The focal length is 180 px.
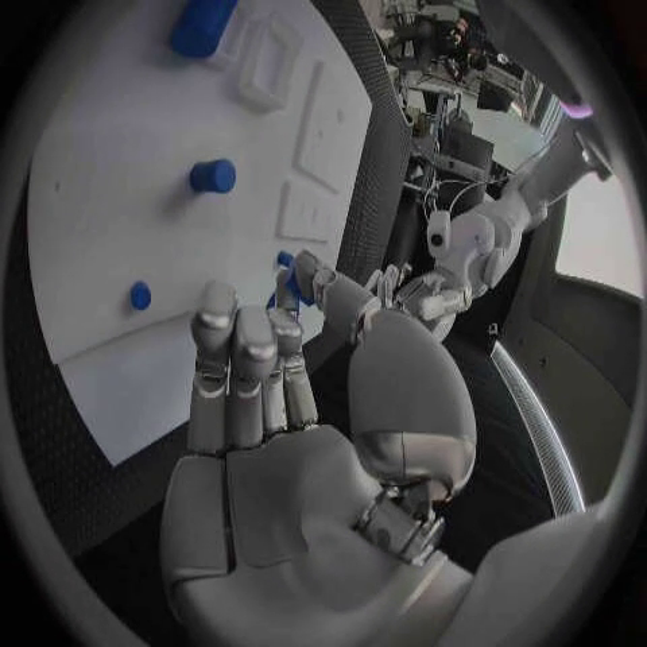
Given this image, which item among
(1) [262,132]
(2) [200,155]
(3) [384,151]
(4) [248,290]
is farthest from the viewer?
(3) [384,151]

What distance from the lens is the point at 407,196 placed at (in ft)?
3.796

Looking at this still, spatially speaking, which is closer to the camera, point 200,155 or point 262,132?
point 200,155

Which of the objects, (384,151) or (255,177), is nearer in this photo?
(255,177)

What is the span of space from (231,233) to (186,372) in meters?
0.115

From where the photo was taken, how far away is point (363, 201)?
13.58 inches

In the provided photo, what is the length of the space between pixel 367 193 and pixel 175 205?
363 mm

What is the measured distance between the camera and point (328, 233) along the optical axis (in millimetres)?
270

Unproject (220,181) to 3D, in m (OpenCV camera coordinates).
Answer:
(-0.052, -0.060, 0.078)

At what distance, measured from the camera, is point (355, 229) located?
0.362 m

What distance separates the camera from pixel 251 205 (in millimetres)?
148

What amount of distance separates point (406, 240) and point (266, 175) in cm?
145.8

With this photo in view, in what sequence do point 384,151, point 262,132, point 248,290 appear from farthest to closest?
point 384,151 > point 248,290 > point 262,132

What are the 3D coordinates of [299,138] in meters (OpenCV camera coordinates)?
(-0.019, -0.156, 0.155)

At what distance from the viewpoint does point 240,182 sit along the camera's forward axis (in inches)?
5.03

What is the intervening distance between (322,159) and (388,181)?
342 millimetres

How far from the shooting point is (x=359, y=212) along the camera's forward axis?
34.8 cm

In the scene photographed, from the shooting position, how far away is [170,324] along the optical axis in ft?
0.401

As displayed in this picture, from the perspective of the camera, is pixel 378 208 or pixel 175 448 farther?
pixel 378 208

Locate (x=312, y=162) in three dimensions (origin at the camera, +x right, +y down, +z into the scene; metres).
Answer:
(-0.007, -0.146, 0.178)

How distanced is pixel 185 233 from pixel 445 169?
4.371 feet

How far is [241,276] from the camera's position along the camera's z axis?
17.2 centimetres

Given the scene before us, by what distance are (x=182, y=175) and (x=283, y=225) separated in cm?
11.2
